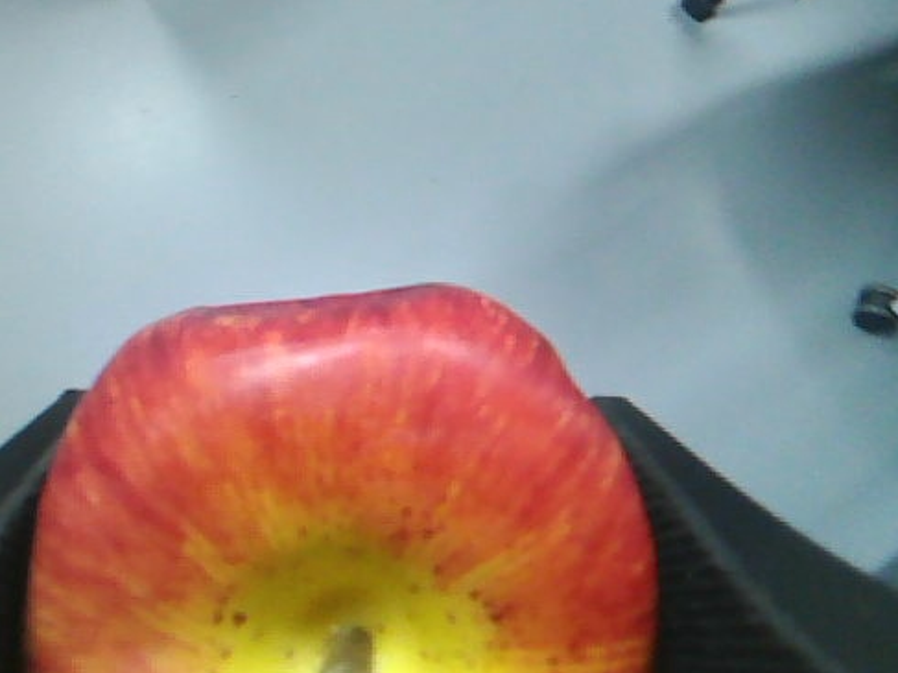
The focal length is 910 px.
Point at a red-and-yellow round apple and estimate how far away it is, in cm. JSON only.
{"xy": [342, 519], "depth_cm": 9.1}
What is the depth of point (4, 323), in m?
1.236
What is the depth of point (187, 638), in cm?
8.8
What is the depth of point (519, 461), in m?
0.093
